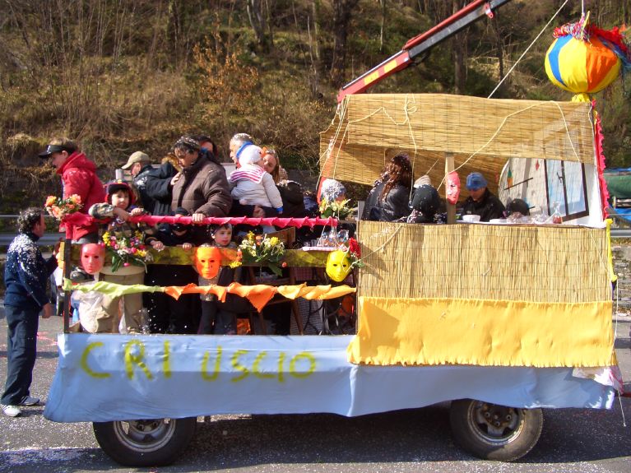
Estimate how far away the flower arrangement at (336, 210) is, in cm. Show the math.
Opposite edges: (319, 209), (354, 209)
Physical size ≈ 25.9 cm
Size in pixels = 354 - 319 = 35 px
Focal length ≈ 630 px
Distance from the camera = focal length * physical size / size in pixels = 630 * 25.9 / 35 = 466.2 cm
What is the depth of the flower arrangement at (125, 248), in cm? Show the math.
Opposite edges: (106, 251), (148, 252)
Physical size ≈ 28.8 cm
Size in pixels = sqrt((148 - 106)^2 + (252 - 251)^2) = 42 px
Distance from the camera = focal length * physical size / size in pixels = 630 * 28.8 / 42 = 432.0 cm
